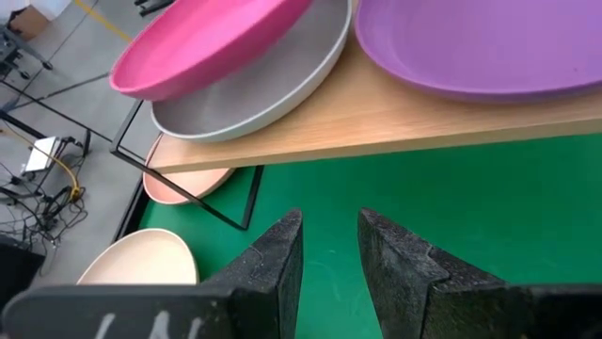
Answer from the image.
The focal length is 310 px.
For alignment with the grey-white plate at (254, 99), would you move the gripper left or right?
Left.
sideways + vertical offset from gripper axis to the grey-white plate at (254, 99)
Left by 53 millimeters, up by 25 millimeters.
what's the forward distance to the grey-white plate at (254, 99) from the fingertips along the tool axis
About 169 millimeters.
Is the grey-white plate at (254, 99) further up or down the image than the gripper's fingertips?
Up.
